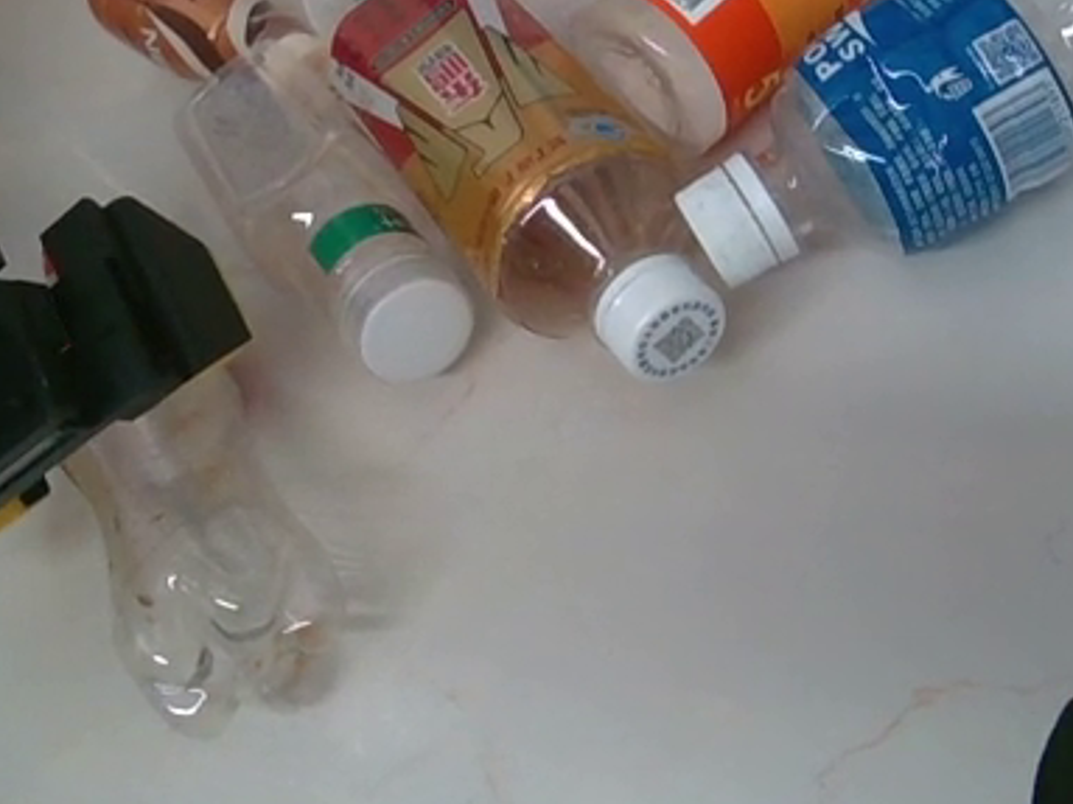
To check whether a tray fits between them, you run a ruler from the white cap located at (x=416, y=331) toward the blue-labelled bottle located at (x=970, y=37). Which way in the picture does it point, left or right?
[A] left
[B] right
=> [B]
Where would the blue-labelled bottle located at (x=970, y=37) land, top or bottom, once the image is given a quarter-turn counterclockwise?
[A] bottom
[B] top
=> [B]
